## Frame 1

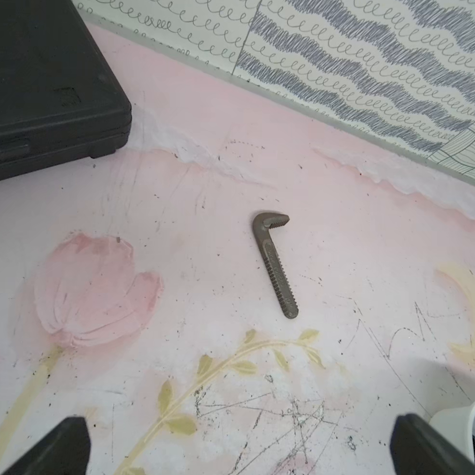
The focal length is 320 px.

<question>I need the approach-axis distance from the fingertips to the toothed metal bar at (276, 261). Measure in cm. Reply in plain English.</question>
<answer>Depth-wise, along the approach, the toothed metal bar at (276, 261) lies in front of the fingers by 30.8 cm.</answer>
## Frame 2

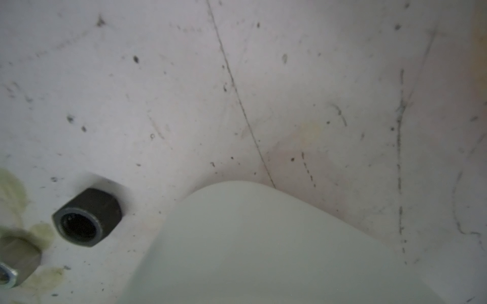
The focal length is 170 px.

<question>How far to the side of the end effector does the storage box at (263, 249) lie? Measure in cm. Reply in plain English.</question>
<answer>To be in line with the storage box at (263, 249), the fingertips should slide 0.7 cm right.</answer>
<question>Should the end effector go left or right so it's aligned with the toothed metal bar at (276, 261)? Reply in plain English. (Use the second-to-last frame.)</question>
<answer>Aligning the TCP with the toothed metal bar at (276, 261) requires a shift to the right.</answer>
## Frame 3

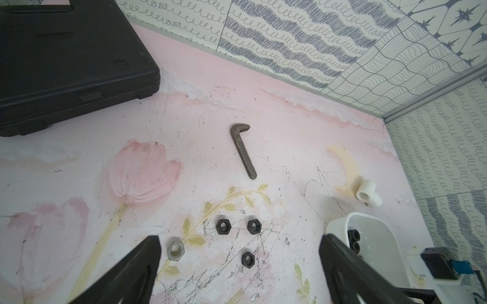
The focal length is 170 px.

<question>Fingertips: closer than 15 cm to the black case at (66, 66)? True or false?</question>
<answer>False</answer>
